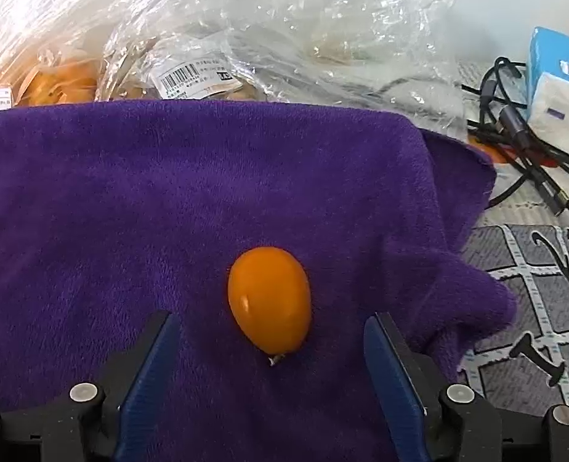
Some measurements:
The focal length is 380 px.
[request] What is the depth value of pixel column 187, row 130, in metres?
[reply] 0.199 metres
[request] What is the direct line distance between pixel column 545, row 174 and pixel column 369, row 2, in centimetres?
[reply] 16.7 centimetres
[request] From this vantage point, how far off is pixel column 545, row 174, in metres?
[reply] 0.203 metres
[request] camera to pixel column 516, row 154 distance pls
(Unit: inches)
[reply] 9.0 inches
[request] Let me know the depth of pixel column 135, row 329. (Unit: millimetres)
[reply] 149 millimetres
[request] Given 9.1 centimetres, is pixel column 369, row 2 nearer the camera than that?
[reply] No
